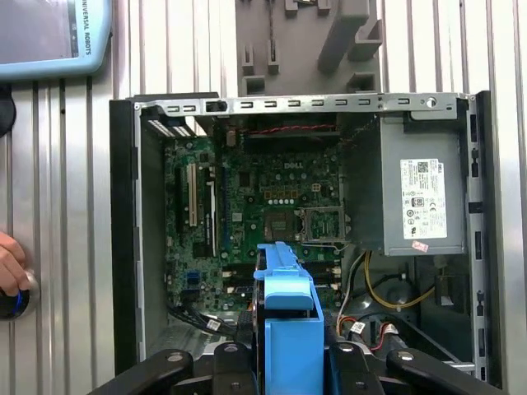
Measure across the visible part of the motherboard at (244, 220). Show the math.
Actual span ≈ 24.5 cm
Endpoints: (166, 222), (346, 219)
Apparent span = √((346 - 166)² + (222 - 219)²) = 180 px
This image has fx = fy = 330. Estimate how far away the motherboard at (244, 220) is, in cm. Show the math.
Depth = focal length × actual span / apparent span = 330 × 24.5 / 180 = 44.9 cm
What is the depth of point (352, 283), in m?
0.451
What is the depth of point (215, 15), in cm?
48.3
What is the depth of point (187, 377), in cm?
10.3
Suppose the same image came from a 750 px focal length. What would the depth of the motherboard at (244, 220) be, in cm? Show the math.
Depth = focal length × actual span / apparent span = 750 × 24.5 / 180 = 102.1 cm
